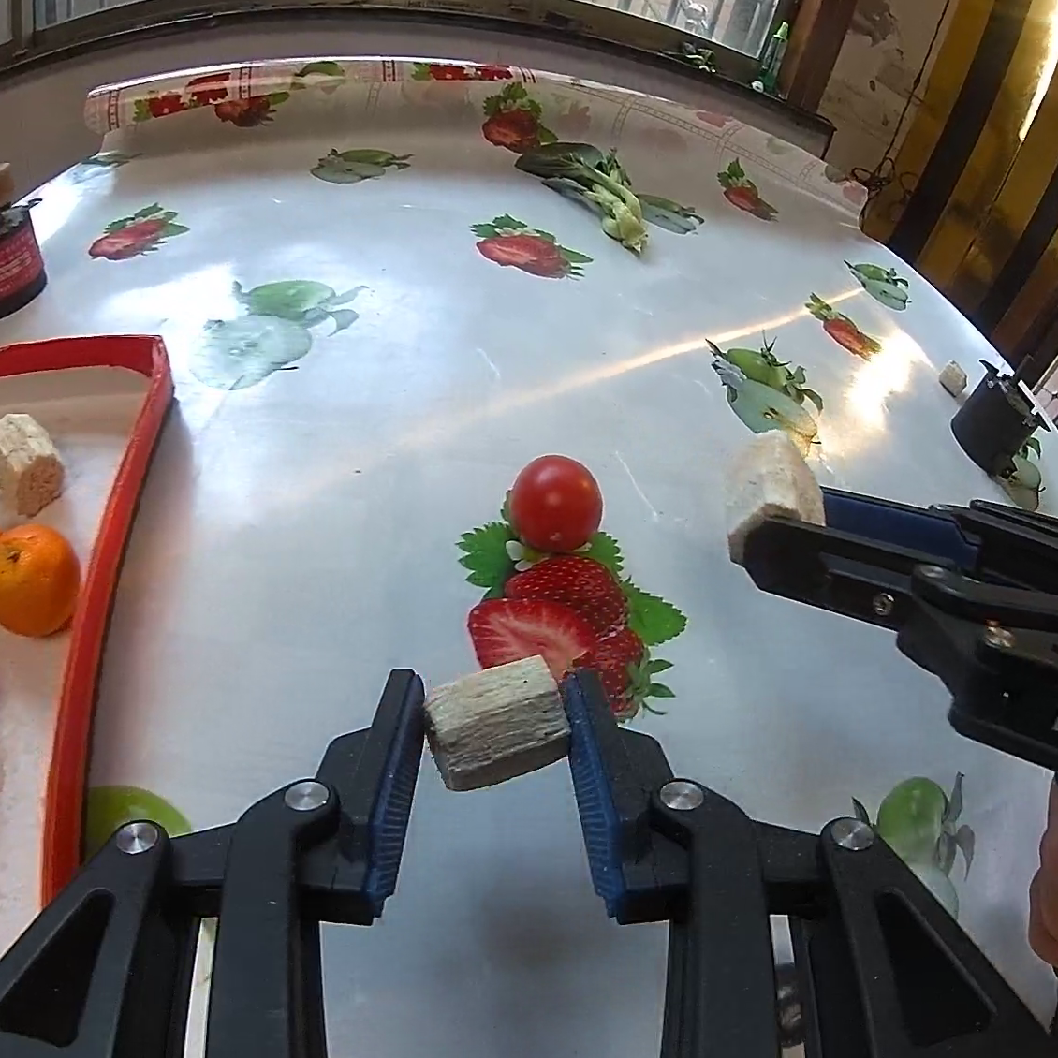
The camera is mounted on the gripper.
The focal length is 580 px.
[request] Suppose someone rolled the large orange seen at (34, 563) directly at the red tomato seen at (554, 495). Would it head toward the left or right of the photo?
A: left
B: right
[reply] B
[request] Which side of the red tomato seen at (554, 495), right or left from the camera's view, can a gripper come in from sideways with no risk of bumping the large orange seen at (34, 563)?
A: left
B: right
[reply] B
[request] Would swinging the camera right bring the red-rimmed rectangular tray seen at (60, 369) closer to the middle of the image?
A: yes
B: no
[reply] B
